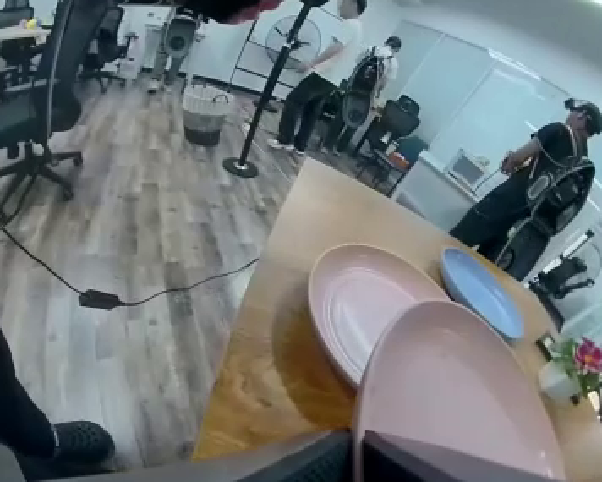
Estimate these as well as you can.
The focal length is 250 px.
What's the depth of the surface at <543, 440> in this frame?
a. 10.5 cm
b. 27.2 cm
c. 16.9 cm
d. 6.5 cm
a
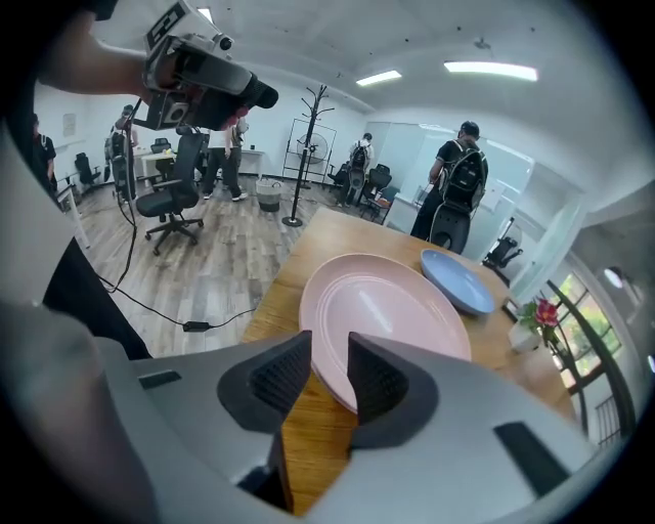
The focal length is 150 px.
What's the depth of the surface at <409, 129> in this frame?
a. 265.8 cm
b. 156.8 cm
a
